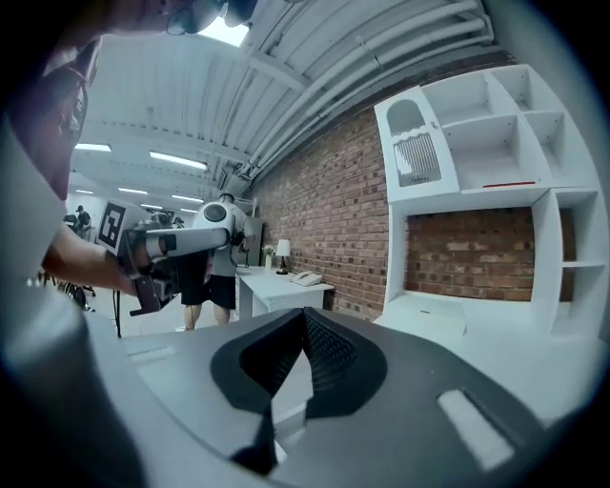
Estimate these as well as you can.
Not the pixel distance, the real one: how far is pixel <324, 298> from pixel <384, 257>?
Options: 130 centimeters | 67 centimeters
67 centimeters
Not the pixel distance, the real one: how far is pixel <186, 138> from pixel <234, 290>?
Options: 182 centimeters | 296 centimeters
296 centimeters
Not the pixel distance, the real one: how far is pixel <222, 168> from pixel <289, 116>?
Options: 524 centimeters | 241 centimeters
241 centimeters
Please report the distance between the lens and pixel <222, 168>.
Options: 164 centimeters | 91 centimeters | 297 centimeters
297 centimeters
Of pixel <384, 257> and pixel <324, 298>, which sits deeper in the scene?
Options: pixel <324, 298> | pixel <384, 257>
pixel <324, 298>
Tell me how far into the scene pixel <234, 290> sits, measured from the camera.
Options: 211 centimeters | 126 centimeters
126 centimeters
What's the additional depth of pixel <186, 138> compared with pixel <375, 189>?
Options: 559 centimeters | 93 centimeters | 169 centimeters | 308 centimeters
93 centimeters
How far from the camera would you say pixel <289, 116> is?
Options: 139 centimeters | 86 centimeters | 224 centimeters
139 centimeters
